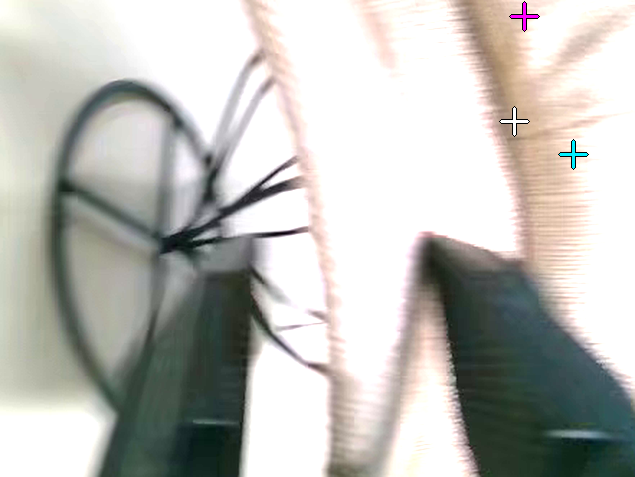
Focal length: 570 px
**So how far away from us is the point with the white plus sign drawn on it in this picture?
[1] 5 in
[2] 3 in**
[1] 5 in

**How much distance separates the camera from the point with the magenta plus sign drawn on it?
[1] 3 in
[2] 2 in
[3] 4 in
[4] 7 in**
[3] 4 in

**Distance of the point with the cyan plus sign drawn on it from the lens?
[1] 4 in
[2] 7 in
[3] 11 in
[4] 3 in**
[1] 4 in

